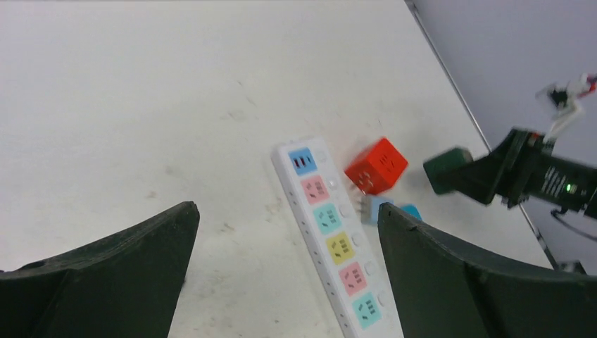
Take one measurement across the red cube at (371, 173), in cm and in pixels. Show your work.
Actual size ≈ 7.9 cm
Edge pixels: (358, 187), (396, 150)
Apparent size = sqrt((396 - 358)^2 + (187 - 150)^2) = 53 px
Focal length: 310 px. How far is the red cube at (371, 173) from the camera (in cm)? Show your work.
Depth = focal length * actual size / apparent size = 310 * 7.9 / 53 = 46.2 cm
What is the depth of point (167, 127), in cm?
38.9
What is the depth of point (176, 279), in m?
0.12
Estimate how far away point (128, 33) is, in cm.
40.7
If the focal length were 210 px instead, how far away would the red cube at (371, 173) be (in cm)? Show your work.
Depth = focal length * actual size / apparent size = 210 * 7.9 / 53 = 31.3 cm
